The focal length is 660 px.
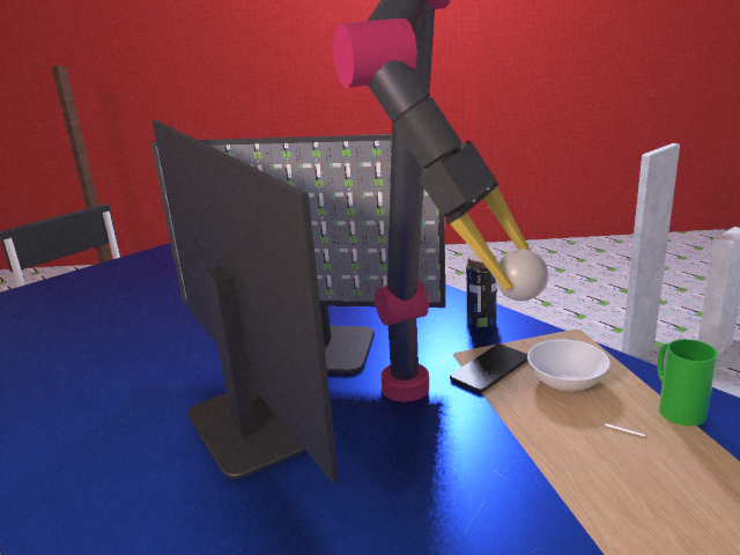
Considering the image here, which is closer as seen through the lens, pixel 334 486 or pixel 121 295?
pixel 334 486

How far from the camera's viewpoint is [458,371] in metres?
1.178

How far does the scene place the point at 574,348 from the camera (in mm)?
1181

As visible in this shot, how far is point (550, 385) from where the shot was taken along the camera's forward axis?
1102 mm

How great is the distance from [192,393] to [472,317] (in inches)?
22.15

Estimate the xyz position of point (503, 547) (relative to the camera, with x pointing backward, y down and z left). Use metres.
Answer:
(-0.820, 0.337, -0.166)

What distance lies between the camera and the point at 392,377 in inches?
44.39

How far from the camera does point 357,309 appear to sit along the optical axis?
4.771 ft

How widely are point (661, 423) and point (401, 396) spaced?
0.410 m

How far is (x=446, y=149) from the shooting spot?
2.227 feet

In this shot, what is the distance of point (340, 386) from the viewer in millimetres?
1175

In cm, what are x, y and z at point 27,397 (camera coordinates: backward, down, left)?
(-120.9, 22.0, 63.0)

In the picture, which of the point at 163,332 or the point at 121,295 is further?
the point at 121,295

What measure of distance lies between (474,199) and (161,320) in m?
0.982

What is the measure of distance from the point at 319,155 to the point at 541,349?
523 millimetres

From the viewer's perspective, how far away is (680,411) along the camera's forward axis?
1.006 metres
